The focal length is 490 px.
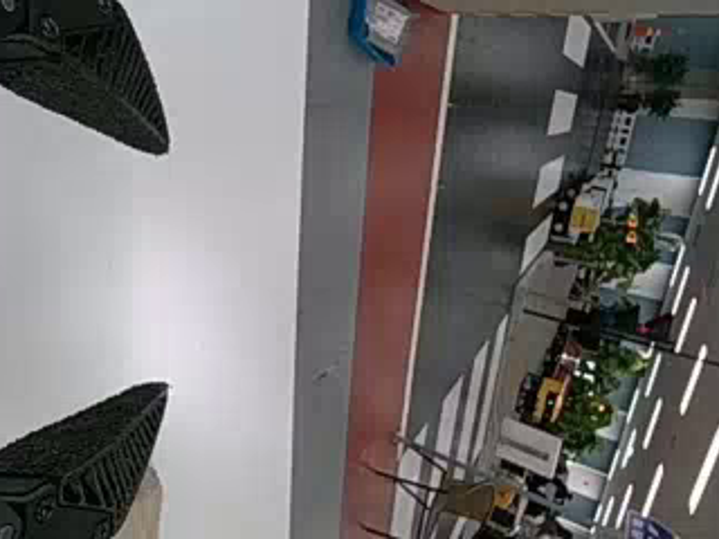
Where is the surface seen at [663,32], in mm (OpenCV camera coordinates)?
(6929, -5400, 10968)

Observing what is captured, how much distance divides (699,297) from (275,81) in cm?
1041.3

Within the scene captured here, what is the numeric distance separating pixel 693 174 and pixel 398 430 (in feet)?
36.589

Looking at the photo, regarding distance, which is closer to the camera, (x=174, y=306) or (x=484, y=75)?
(x=174, y=306)

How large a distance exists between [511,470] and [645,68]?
968.7 cm

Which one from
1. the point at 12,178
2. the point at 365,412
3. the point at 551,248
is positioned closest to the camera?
the point at 12,178

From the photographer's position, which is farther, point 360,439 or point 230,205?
point 360,439

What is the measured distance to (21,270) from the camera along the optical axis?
28.2cm

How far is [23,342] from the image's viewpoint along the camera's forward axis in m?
0.292

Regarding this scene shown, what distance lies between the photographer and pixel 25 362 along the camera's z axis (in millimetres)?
296

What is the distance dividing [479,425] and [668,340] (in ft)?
8.314

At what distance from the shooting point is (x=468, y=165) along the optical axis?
3.575 metres

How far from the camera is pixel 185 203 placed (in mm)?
376

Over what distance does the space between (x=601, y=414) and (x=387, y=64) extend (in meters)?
9.585

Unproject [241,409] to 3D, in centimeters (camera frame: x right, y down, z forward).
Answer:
(-12.2, 14.5, 50.1)

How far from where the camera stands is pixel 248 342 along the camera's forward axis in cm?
48.5

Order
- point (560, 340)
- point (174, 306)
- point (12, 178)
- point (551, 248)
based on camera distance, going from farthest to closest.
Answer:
point (560, 340), point (551, 248), point (174, 306), point (12, 178)

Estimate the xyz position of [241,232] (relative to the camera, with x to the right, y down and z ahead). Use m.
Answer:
(-0.106, -0.033, 0.439)

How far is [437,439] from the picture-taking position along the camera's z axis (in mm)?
4651

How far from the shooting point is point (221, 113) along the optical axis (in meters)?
0.384

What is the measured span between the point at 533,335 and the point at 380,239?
21.445 feet

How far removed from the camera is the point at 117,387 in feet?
1.186

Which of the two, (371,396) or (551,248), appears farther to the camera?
(551,248)
